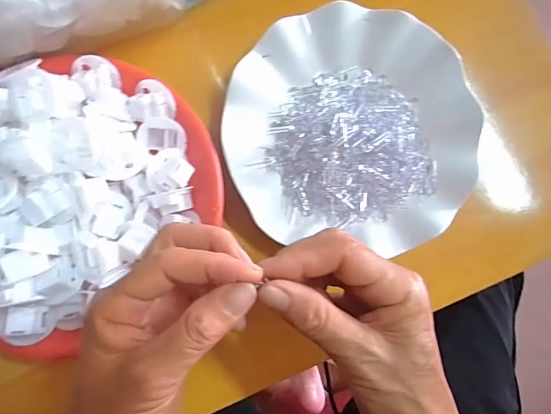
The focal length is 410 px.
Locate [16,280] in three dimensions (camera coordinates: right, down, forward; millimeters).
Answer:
(-150, 42, 247)

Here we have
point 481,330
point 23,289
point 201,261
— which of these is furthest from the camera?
point 481,330

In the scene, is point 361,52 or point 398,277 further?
point 361,52

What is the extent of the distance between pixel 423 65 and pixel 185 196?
20.1 cm

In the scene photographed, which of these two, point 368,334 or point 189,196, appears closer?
point 368,334

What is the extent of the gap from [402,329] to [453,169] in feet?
0.48

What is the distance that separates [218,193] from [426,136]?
0.532 ft

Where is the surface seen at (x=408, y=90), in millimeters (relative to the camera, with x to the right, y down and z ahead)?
(102, -90, 311)

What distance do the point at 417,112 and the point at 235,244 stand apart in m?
0.18

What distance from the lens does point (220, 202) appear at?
28.2cm

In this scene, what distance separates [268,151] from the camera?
29.9 cm

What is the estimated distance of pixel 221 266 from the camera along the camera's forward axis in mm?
194

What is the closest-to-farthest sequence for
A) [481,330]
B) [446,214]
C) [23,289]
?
1. [23,289]
2. [446,214]
3. [481,330]

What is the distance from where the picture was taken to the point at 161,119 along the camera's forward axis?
11.12 inches

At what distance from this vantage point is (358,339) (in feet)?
0.66

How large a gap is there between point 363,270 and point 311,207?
0.09 meters

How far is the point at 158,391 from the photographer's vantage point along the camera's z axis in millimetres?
188

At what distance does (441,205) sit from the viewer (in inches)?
11.56

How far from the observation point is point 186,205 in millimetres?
286

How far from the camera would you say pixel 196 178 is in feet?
0.95

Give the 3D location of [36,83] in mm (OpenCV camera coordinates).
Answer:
(-145, -75, 251)

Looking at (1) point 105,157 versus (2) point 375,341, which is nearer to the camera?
(2) point 375,341

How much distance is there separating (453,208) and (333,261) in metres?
0.13
